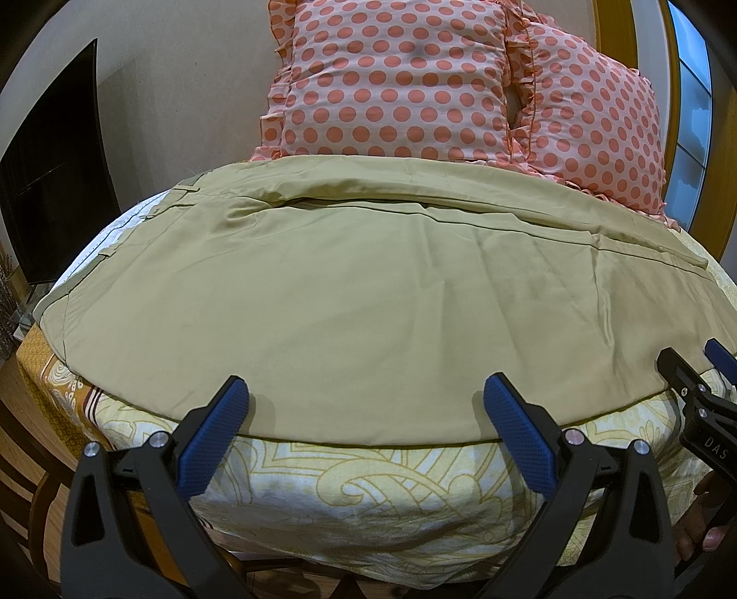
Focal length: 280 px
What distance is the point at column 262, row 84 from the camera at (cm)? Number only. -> 47.5
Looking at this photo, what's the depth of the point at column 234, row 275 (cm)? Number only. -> 18.0
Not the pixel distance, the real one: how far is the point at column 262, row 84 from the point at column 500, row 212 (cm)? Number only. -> 59.8
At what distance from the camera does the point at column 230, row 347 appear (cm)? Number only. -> 13.2
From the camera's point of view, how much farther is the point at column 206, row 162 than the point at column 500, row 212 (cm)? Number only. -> 33.0
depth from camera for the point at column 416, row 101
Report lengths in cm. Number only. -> 38.3
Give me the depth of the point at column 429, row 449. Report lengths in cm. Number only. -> 9.5
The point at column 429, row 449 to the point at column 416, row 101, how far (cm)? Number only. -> 48.9
